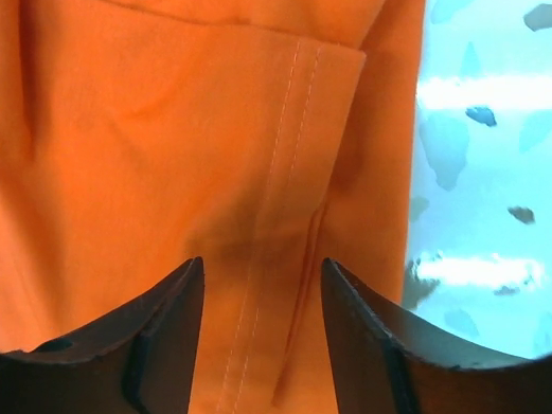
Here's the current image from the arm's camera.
1. Tell me the distance between the camera and pixel (402,387). Give it in millimeters. Roughly is fine.
62 mm
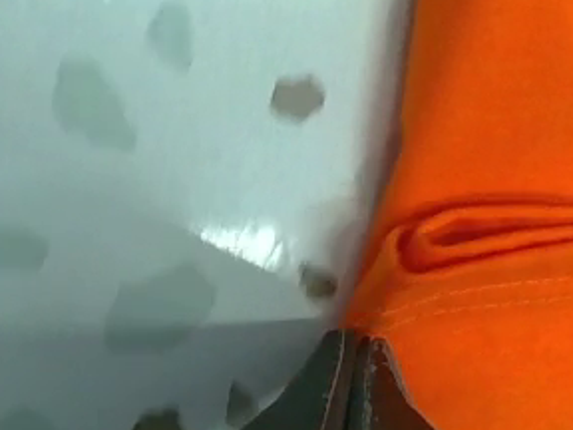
2. Tell me the distance between the camera and pixel (542,122). Give it in millimeters. Roughly is fine.
156 mm
